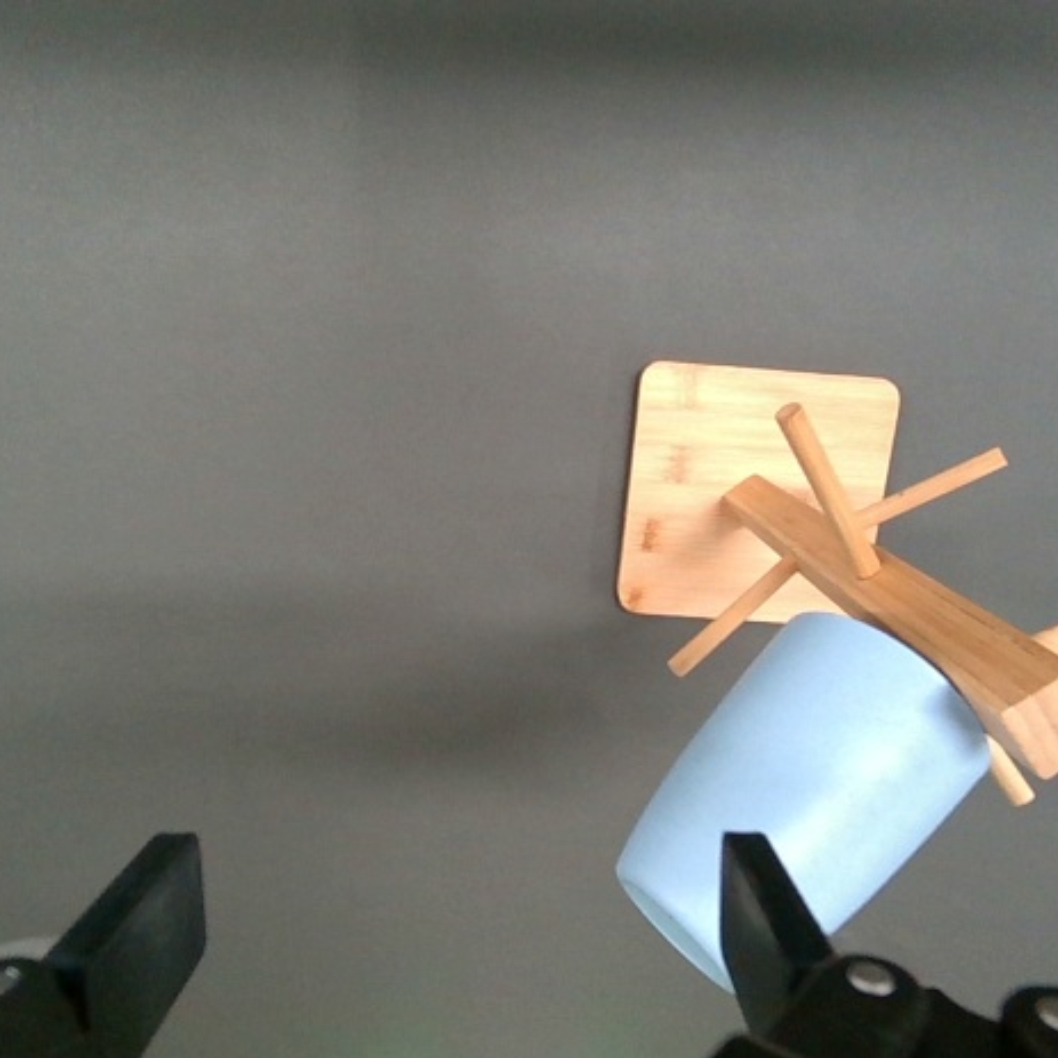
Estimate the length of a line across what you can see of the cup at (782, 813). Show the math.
Physical span ≈ 11.3 cm
Edge pixels: (670, 940), (921, 658)
Span in the image = √((921 − 670)² + (940 − 658)²) = 378 px
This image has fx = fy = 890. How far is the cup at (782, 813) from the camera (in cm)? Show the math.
Depth = focal length × physical span ÷ span in the image = 890 × 11.3 ÷ 378 = 26.6 cm
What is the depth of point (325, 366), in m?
0.55
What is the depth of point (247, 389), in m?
0.55
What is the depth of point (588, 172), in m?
0.52
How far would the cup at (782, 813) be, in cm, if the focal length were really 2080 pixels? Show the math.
Depth = focal length × physical span ÷ span in the image = 2080 × 11.3 ÷ 378 = 62.2 cm
